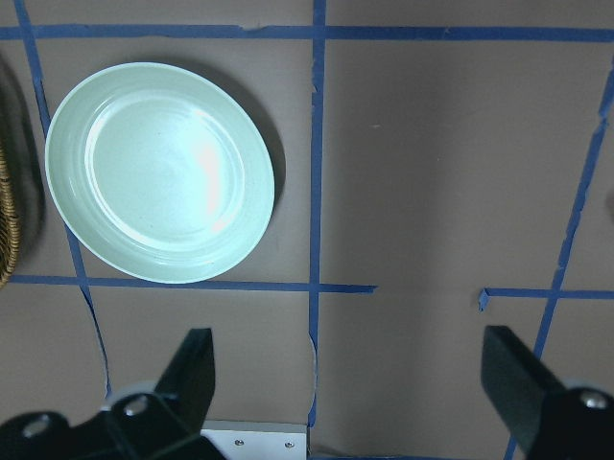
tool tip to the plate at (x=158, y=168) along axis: 25.0 cm.
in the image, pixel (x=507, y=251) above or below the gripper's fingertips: Above.
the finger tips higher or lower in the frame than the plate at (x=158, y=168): Lower.
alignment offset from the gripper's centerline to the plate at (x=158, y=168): Left by 15.6 cm, up by 4.2 cm.
